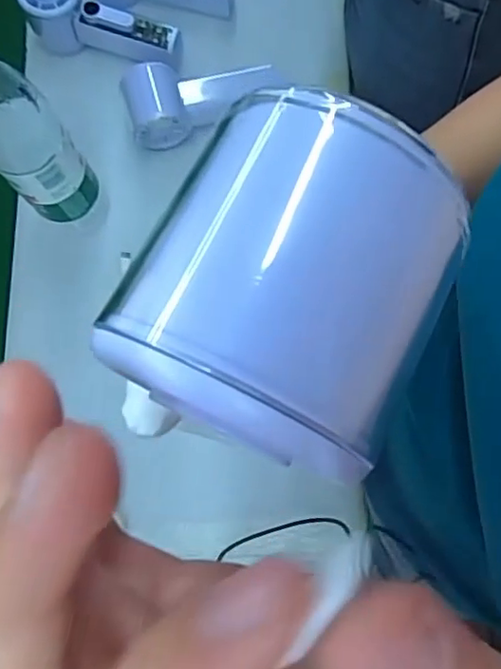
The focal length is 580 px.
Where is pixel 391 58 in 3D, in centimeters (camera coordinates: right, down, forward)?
(12.3, -23.4, 50.7)

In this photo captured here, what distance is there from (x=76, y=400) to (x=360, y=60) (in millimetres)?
436

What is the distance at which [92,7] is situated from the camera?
603 millimetres

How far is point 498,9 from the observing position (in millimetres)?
423

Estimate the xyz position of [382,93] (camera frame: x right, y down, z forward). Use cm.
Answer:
(12.4, -21.8, 54.2)

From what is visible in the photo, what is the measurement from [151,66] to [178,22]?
5.09 inches

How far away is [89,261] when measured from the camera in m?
0.60

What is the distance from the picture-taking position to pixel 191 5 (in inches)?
25.19

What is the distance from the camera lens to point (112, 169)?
0.61 metres

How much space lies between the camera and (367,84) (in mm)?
568

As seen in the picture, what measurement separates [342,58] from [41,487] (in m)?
0.64

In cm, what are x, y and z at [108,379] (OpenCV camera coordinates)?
(-14.5, 5.0, 62.7)

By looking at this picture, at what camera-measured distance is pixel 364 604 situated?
0.14 m

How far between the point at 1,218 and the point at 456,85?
65.8 cm

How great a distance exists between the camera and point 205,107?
1.956ft

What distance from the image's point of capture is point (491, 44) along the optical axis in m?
0.45
